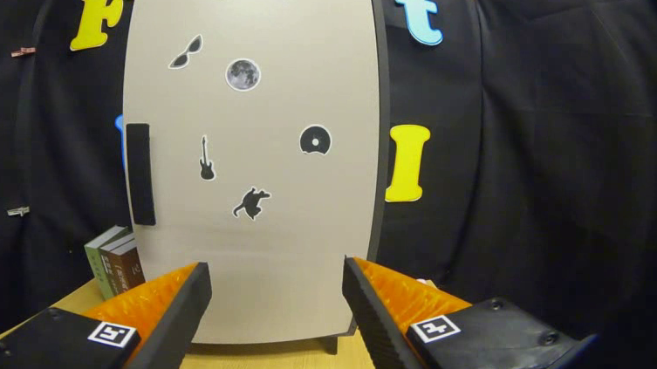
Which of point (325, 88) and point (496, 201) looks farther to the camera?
point (496, 201)

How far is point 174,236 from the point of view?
11.87 inches

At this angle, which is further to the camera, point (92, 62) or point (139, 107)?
point (92, 62)

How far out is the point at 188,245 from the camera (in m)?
0.31

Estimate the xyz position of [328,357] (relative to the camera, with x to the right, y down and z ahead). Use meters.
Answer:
(0.024, 0.447, 0.530)

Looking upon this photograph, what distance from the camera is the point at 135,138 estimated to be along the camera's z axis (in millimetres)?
254

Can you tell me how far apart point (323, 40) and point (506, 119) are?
914 millimetres

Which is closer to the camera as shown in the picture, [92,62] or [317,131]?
[317,131]

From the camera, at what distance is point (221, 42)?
263mm

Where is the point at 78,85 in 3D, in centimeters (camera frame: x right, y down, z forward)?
(-78.7, -33.6, 59.5)

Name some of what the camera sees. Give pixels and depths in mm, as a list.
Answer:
- dark vertical handle (140, 174): 266 mm

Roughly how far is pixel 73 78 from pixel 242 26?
80.3 centimetres

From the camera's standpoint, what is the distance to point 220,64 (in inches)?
10.62

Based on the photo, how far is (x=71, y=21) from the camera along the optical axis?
51.1 centimetres

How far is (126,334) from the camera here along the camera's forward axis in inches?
2.45

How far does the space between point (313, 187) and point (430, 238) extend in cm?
82.6

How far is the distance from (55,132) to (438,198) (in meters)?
1.36

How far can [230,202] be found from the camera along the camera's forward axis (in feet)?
1.03
